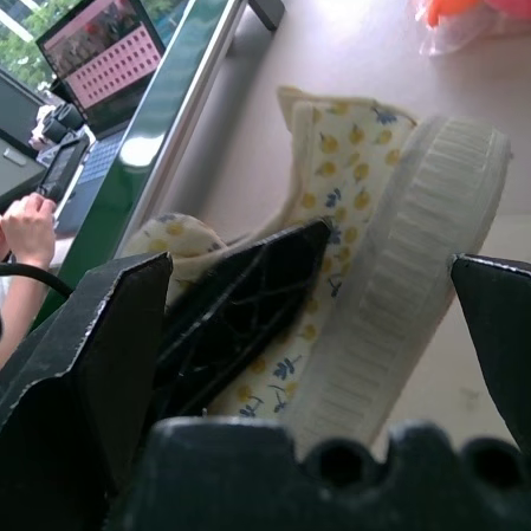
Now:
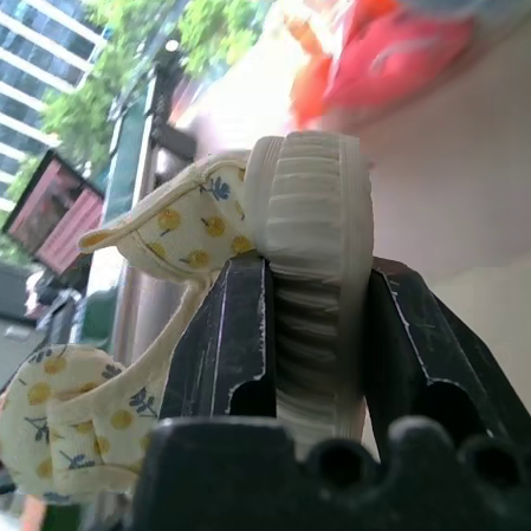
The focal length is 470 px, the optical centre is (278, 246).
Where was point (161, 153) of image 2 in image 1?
[247, 10]
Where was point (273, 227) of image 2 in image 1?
moved
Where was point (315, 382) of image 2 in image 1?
moved
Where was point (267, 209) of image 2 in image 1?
moved
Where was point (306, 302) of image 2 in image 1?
moved
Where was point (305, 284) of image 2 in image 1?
moved
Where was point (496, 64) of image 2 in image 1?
out of view
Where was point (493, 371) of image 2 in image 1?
on the gripper
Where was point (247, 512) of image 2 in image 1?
on the gripper
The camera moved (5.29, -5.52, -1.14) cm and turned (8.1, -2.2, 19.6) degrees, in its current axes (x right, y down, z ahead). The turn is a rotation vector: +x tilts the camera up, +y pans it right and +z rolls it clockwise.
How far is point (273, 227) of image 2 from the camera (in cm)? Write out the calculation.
Same point in image 1: it moved, so can't triangulate
Estimated depth ~ 8.5 cm
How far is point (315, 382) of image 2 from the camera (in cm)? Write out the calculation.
Same point in image 1: it moved, so can't triangulate
Estimated depth ~ 8.4 cm
